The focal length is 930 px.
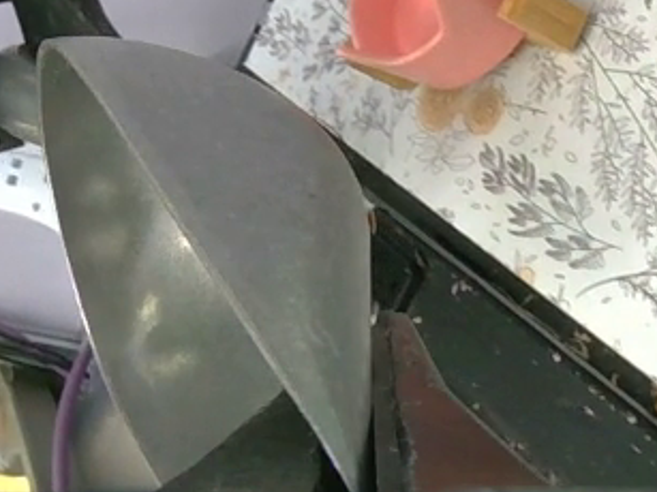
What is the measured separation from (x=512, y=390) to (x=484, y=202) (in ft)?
0.337

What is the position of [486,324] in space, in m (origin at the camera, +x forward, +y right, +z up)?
(0.454, 0.078, -0.038)

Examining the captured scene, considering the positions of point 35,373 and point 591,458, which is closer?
point 591,458

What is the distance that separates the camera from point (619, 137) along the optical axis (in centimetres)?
41.5

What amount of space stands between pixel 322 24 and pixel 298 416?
0.592 m

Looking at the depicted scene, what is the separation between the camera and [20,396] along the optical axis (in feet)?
2.717

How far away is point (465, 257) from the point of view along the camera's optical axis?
1.578ft

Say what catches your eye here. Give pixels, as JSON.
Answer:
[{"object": "metal scoop", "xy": [193, 236]}]

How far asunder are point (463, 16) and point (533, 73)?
0.058 meters

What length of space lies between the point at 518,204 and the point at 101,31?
0.854 ft

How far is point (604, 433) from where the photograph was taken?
0.382 meters

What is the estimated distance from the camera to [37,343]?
33.30 inches

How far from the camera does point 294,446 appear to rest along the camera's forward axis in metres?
0.092

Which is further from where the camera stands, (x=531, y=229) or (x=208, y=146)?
(x=531, y=229)

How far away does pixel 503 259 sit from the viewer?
45.6 centimetres

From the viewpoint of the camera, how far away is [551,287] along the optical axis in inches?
16.83

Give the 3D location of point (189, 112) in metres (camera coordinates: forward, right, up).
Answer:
(0.140, -0.021, 0.020)
